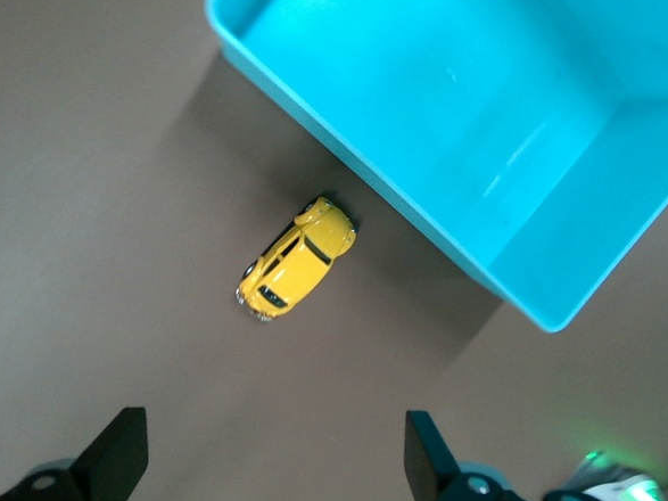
From the hand camera's perspective, the car at (320, 235) is offset from the gripper centerline by 0.06 meters up.
The approach depth from the fingertips to the car at (320, 235) is about 0.19 meters.
For the TCP to aim directly at the turquoise plastic bin at (502, 109), the required in-plane correction is 0.18 meters right and 0.16 meters up.
